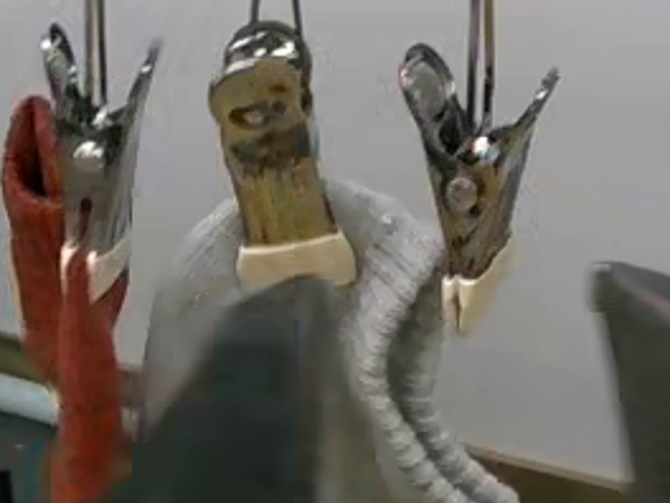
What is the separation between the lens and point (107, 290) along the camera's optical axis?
22.0cm

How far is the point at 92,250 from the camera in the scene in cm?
21.4

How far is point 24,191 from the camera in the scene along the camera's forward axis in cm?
22.6

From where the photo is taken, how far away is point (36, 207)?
0.222 meters

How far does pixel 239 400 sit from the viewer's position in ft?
0.252

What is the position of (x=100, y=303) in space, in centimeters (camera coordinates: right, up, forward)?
(-5.1, -1.1, 22.0)

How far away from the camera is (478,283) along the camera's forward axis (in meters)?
0.212

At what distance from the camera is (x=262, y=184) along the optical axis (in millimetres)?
203

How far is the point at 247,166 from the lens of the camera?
200mm

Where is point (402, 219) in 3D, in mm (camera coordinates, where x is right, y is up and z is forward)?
(15, 7, 214)

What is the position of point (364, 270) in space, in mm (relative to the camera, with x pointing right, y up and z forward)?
(6, -4, 214)

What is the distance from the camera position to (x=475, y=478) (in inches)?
8.97
